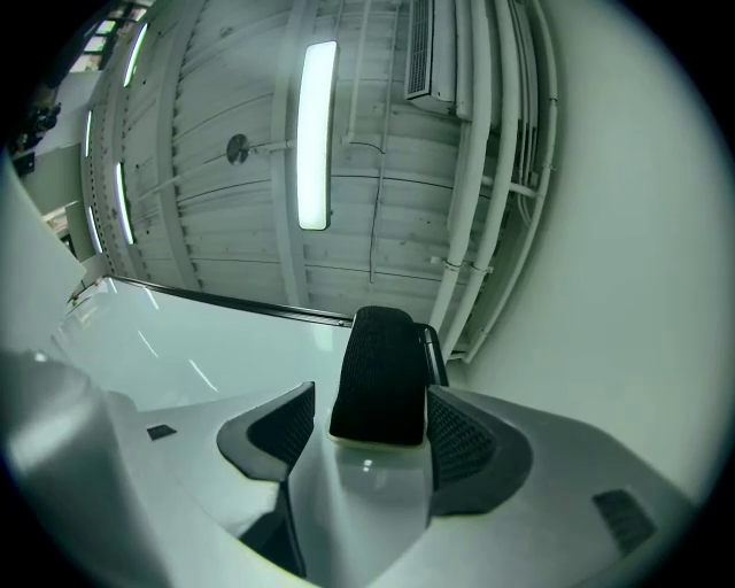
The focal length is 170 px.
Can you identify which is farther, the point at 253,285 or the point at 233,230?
the point at 253,285

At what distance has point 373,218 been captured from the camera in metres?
1.207

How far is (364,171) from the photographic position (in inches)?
41.24

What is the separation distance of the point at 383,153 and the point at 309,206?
2.041 feet

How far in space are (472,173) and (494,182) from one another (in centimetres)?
15.6

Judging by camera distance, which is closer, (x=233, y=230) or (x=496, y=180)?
(x=496, y=180)

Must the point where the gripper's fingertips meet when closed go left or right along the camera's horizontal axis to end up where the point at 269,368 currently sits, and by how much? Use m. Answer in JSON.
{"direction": "left", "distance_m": 0.092}

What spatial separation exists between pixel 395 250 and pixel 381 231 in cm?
18.6

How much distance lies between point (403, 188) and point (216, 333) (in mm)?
1288

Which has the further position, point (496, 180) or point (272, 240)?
point (272, 240)

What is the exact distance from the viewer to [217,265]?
5.152 feet

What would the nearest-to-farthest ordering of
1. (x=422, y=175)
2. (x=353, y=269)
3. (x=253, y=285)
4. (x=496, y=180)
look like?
(x=496, y=180)
(x=422, y=175)
(x=353, y=269)
(x=253, y=285)

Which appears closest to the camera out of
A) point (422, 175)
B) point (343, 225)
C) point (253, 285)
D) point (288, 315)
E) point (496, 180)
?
point (288, 315)

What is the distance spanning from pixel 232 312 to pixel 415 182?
4.204ft

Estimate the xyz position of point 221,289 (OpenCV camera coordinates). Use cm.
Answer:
(-180.5, -9.9, 174.6)

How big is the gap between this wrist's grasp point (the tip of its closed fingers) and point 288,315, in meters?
0.152

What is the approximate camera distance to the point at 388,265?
1393 mm

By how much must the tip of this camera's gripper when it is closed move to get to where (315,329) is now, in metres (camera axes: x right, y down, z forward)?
(-0.058, -0.016, 0.095)

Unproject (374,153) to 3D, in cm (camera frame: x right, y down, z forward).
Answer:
(3.9, -97.8, 97.6)

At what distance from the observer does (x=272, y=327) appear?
19.7 centimetres

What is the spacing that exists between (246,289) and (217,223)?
2.494 ft

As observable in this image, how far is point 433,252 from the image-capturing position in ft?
4.253

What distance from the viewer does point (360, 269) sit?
56.46 inches

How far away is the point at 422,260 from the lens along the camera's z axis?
4.395 ft

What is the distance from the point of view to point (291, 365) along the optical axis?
0.158 meters

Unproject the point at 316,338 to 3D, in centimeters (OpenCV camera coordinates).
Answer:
(-6.0, 4.6, 19.0)

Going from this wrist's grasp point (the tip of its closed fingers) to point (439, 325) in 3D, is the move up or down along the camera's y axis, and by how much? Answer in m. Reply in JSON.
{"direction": "down", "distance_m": 0.143}
